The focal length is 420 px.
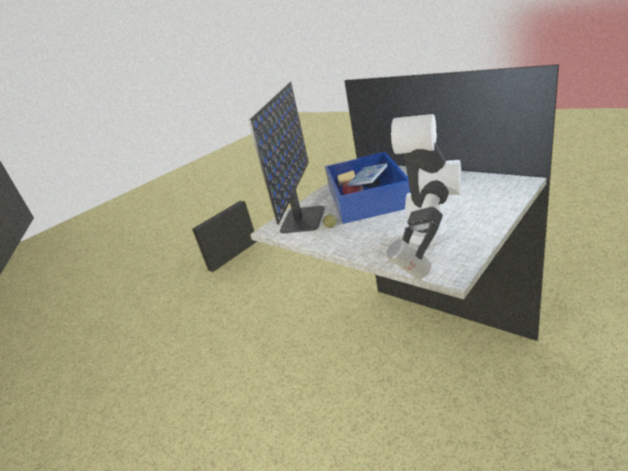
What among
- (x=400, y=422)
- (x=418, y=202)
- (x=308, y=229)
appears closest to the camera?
(x=418, y=202)

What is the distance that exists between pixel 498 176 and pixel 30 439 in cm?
273.3

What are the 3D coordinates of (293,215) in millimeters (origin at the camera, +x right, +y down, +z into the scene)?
(-89, -86, 1793)

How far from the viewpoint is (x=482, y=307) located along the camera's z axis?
7.420ft

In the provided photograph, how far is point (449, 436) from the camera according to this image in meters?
1.801

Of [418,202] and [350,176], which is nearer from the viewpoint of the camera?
[418,202]

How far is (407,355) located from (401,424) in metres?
0.417

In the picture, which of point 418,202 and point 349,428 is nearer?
point 418,202

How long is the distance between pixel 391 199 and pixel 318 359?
3.595ft

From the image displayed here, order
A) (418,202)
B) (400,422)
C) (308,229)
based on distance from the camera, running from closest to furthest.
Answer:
(418,202)
(308,229)
(400,422)

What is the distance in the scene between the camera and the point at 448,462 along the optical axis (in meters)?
1.704

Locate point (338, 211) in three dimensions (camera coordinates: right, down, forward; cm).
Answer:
(10.6, -10.3, 179.7)

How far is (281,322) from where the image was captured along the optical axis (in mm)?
2683

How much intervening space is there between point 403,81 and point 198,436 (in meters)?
1.955

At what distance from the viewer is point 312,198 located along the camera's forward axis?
6.579 ft

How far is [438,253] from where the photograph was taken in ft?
4.613

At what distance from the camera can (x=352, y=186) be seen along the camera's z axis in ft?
6.114

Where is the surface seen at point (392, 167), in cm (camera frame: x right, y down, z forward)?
(35.2, -30.6, 188.9)

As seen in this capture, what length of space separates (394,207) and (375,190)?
0.116 meters

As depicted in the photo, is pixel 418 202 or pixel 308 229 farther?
pixel 308 229

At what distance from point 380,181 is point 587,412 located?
132.6 centimetres

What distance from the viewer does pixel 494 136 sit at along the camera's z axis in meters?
1.772

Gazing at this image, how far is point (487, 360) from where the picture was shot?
2.101 m
